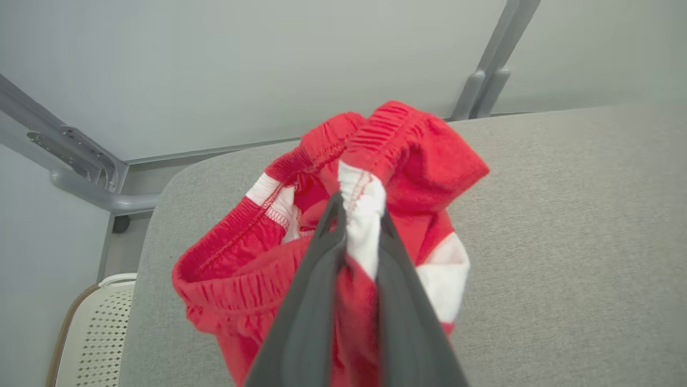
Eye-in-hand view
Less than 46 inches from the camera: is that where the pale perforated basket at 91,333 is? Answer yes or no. yes
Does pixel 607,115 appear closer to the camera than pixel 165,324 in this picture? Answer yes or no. no
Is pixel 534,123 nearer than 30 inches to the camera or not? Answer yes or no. yes
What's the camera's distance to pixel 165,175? Around 28.2 inches.
